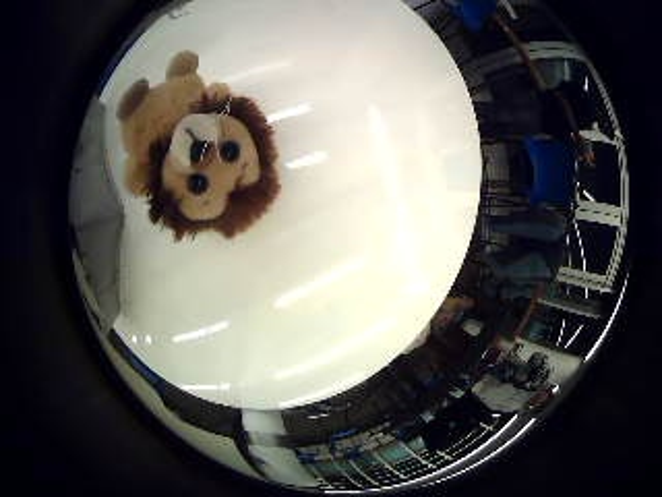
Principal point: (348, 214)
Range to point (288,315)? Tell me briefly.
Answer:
Point (288,315) has a depth from the camera of 13.8 cm.
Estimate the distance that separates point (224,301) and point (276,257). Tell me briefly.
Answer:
Straight-line distance, point (224,301) to point (276,257): 7.7 cm.
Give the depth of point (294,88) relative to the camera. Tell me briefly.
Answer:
From the lens, point (294,88) is about 12.0 cm away.
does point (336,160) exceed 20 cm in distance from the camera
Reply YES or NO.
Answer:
NO
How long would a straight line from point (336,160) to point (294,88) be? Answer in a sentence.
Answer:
Taking depth into account, point (336,160) and point (294,88) are 8.6 cm apart.
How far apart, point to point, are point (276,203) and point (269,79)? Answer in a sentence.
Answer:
The actual distance between point (276,203) and point (269,79) is close to 12.4 cm.
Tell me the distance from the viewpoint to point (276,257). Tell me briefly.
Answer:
Measured from the camera, point (276,257) is 13.1 cm away.
